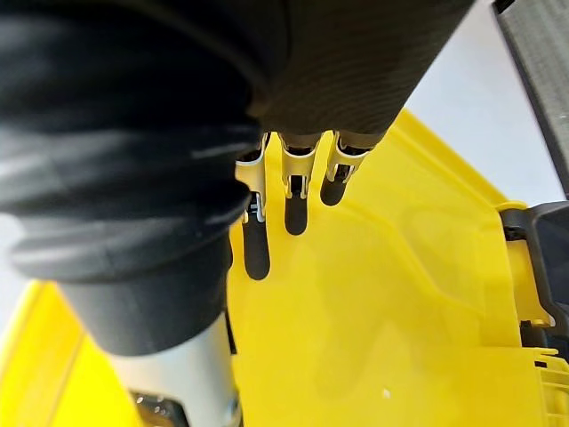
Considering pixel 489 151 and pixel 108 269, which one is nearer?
pixel 108 269

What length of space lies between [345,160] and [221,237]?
0.09 m

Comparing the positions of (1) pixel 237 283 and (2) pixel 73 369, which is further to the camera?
(1) pixel 237 283

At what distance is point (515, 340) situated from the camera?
0.754ft

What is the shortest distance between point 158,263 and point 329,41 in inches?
2.19

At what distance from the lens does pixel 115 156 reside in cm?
4.2

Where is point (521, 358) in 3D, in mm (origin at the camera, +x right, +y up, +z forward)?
(198, -108, 214)

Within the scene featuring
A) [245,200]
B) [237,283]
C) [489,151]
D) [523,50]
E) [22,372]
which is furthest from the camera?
[523,50]

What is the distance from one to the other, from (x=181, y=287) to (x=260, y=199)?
3.79 inches

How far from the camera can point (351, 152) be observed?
0.12 meters

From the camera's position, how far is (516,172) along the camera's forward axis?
410mm

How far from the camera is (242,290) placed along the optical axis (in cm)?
17.2

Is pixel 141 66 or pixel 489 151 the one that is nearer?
pixel 141 66

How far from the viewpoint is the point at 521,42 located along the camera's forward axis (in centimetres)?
63.1

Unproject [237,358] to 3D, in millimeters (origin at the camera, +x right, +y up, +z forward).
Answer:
(-23, -79, 159)

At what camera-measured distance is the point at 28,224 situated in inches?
1.79

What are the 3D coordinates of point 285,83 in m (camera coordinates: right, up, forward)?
(0.002, 0.035, 0.065)

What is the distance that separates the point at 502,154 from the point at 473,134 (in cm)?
6.9

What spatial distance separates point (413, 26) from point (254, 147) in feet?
0.13

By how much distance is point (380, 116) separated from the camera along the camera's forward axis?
0.09 m

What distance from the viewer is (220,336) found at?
6.9 centimetres

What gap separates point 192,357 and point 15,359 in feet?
0.32

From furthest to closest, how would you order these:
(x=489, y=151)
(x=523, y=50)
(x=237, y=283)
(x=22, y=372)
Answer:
(x=523, y=50) > (x=489, y=151) > (x=237, y=283) > (x=22, y=372)
